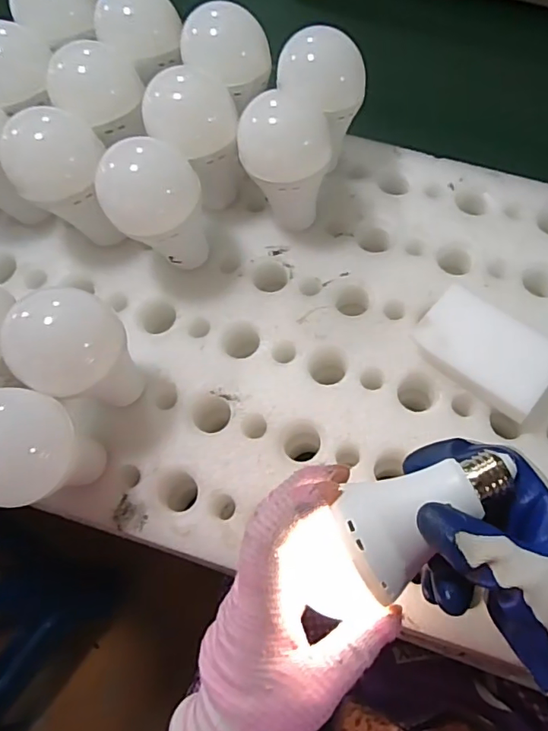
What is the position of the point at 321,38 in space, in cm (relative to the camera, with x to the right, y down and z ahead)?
(3.9, -23.8, 39.6)

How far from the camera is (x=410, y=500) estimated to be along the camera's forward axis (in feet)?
0.764

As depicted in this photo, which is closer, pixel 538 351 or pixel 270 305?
pixel 538 351

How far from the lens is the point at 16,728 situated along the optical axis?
1046 mm

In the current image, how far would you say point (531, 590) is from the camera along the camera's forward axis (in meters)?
0.197

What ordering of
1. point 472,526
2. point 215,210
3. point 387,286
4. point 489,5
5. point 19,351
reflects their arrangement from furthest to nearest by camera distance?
point 489,5 > point 215,210 > point 387,286 > point 19,351 > point 472,526

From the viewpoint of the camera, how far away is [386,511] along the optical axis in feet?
0.762

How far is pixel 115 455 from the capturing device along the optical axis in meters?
0.378

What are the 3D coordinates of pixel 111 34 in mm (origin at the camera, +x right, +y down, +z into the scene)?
(-115, -244, 431)

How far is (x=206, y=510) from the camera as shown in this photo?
352 mm

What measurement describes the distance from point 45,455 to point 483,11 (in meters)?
0.775

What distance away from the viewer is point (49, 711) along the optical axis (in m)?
1.076

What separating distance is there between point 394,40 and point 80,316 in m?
0.662

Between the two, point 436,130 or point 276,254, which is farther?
point 436,130

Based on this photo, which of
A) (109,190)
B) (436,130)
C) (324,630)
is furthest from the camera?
(436,130)

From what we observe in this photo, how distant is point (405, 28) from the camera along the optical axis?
0.733m

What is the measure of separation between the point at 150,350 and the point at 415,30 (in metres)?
0.632

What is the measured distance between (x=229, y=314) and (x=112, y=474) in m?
0.144

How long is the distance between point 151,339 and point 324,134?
0.195m

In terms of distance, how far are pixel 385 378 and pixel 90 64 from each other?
312 millimetres

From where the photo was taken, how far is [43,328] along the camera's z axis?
12.69 inches

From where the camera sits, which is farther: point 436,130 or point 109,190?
point 436,130

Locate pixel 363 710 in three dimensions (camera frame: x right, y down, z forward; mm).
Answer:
(73, 279, 383)
